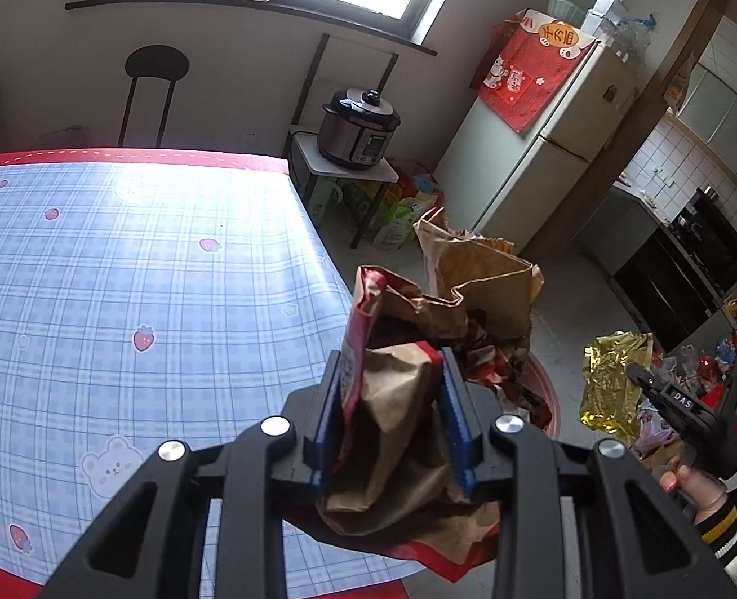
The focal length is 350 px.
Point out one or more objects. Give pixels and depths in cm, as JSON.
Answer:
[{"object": "gold foil wrapper", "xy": [613, 382], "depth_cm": 32.4}, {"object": "blue checked table", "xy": [109, 281], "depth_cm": 32.4}, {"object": "black stool", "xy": [156, 63], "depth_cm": 74.9}]

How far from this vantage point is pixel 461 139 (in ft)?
5.05

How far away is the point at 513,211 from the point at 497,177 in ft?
0.63

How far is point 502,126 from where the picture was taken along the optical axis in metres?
1.31

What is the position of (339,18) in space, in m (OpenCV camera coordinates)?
(-0.135, -1.083, 1.017)

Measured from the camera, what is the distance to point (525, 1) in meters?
1.08

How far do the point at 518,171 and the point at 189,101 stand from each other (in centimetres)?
138.3

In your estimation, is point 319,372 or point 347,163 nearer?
point 319,372

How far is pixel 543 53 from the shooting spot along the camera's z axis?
1.04 metres

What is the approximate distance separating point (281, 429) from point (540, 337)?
6.368 ft

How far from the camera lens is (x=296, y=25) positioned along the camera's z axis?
3.214 ft

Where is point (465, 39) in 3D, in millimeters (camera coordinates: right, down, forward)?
(440, -1214, 1244)

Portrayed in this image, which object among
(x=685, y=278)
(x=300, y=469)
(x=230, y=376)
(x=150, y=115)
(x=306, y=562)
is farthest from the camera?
(x=685, y=278)

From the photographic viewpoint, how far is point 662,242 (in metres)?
2.11

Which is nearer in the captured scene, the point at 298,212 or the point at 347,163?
the point at 298,212

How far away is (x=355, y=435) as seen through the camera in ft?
0.31

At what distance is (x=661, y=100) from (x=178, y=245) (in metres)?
2.06

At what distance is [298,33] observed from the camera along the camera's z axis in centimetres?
101.7
